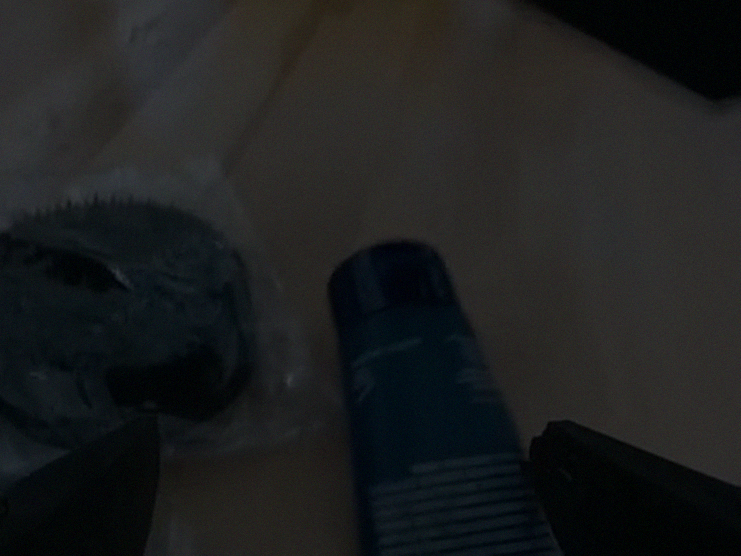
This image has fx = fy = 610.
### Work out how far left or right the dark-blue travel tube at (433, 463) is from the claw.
15 millimeters to the right

